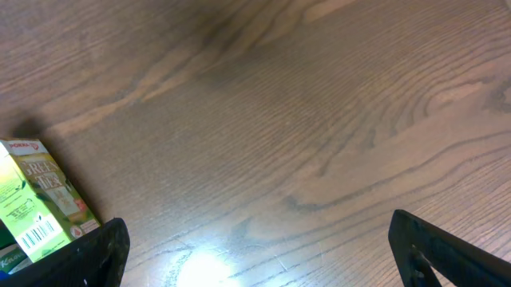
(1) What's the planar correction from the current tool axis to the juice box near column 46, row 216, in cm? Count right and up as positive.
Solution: [-19.0, -8.9]
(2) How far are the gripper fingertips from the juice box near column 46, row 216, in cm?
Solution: 23.8
